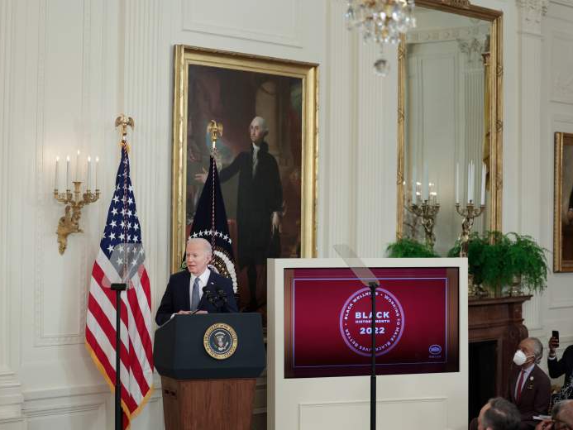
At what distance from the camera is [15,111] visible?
647 cm

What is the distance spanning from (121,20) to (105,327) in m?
2.62

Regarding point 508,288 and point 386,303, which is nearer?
point 386,303

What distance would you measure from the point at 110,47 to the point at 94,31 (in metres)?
0.19

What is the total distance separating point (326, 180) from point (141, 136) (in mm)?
1959

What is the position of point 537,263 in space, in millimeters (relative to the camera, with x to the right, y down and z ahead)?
(2737, 528, 8871)

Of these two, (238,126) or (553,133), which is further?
(553,133)

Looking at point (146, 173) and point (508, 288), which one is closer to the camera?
point (146, 173)

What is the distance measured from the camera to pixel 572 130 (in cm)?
1022

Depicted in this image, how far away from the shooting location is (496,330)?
890cm

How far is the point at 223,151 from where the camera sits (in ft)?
24.6

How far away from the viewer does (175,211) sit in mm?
7169

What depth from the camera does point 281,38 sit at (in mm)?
7809

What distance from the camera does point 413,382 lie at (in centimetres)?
719

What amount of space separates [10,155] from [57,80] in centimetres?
75

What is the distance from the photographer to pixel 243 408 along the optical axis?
19.3 feet

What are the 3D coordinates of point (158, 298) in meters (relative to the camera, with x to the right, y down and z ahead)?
(-1.13, 0.73, 7.15)

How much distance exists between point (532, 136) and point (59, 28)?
18.4ft

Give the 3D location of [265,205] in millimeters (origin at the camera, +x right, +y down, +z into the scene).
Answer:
(-204, -90, 7700)

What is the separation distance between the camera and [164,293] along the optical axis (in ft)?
22.9

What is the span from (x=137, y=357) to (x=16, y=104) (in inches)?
88.9
